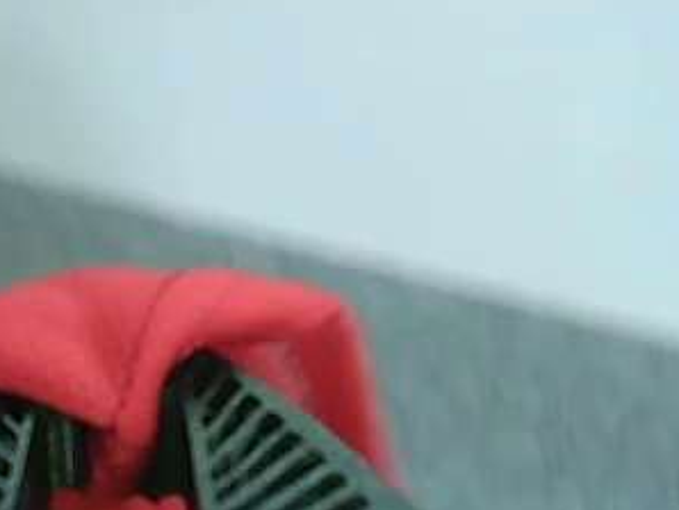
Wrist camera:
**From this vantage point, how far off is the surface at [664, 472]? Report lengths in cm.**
Estimated at 49.0 centimetres.

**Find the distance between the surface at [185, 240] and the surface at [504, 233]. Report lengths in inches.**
Close to 6.4 inches.

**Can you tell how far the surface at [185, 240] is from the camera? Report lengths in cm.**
About 53.0 centimetres from the camera.

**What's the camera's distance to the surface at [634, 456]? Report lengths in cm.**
The depth is 49.3 centimetres.

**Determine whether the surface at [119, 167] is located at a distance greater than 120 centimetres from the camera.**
No.

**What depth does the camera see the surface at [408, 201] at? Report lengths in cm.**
Around 52.5 centimetres.

